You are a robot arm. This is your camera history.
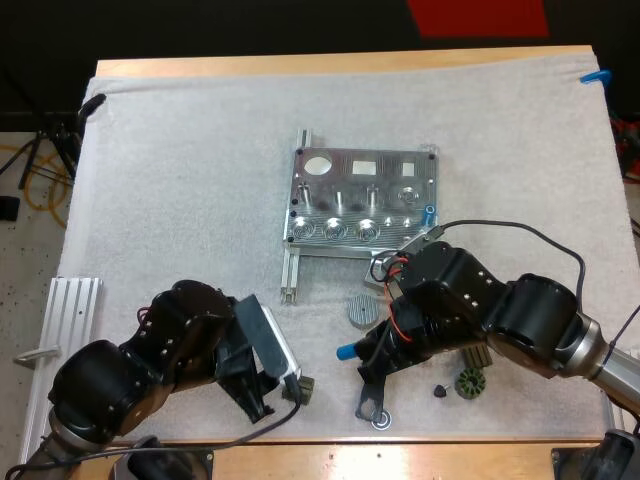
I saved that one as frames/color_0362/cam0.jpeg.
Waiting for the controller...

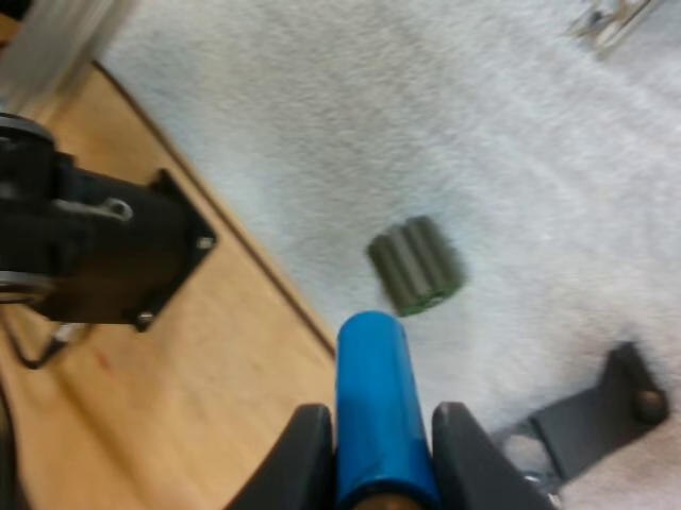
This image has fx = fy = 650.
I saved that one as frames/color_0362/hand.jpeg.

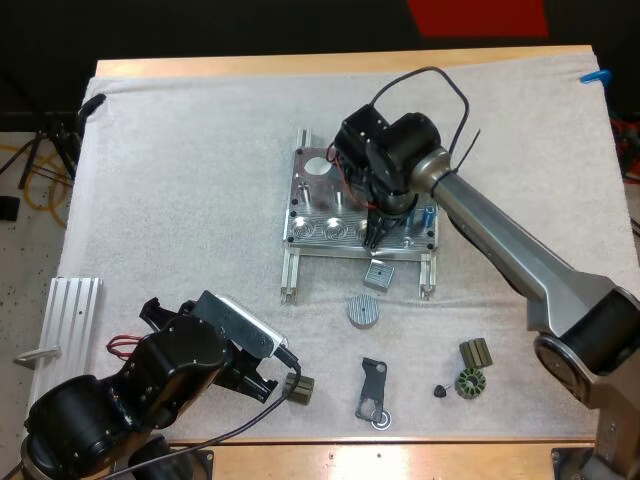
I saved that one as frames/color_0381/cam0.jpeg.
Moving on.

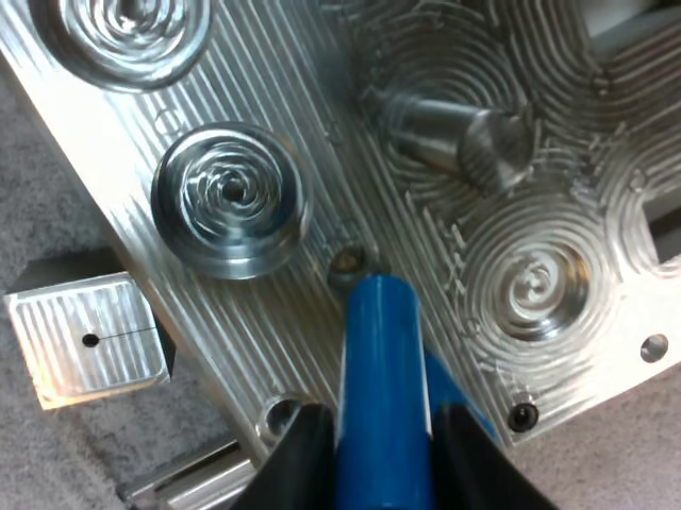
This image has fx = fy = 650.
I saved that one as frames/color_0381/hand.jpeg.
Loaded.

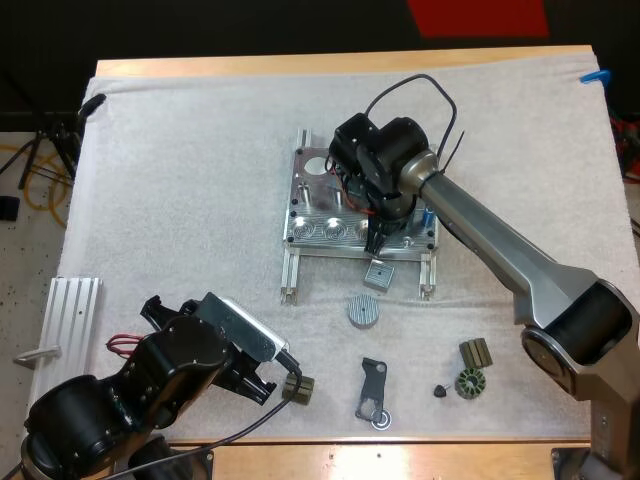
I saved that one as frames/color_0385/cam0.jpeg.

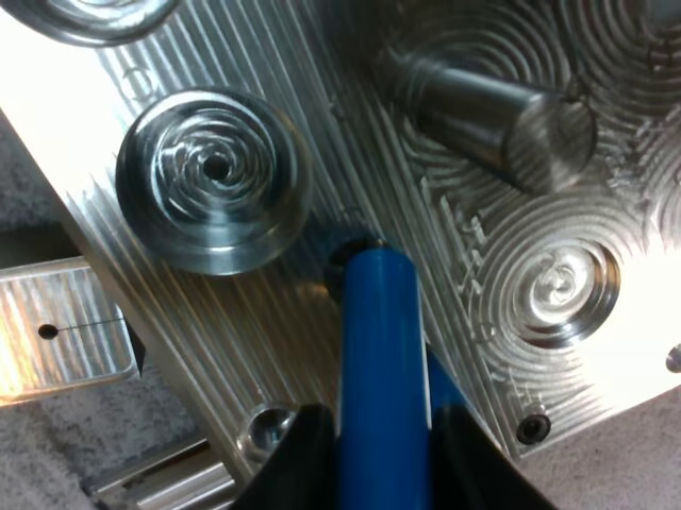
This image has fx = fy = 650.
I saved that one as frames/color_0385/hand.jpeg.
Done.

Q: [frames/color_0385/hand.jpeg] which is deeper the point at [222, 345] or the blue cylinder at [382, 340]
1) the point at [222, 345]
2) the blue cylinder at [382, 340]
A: 1)
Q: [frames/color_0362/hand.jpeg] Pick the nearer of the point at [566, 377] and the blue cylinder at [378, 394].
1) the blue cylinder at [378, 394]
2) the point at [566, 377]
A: 1)
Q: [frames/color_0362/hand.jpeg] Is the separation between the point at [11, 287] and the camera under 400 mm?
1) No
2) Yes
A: 2)
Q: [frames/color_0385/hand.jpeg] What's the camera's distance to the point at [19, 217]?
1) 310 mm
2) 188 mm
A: 2)
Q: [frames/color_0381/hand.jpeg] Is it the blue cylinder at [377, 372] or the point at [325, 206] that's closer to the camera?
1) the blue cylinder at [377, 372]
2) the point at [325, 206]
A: 1)
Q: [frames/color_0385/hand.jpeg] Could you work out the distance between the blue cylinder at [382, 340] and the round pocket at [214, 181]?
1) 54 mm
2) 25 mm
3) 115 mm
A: 1)
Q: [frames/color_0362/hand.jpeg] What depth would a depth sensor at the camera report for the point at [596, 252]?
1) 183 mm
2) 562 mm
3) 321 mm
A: 3)
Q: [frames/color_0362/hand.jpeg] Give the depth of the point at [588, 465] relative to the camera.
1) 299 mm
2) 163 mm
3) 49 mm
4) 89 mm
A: 1)
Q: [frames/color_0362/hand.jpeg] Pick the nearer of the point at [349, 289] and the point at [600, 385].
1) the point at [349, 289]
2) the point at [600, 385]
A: 2)
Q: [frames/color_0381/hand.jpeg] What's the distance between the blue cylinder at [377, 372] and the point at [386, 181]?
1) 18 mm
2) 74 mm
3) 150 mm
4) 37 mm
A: 2)
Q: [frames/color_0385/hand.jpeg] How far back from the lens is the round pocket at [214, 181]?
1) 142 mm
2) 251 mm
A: 1)
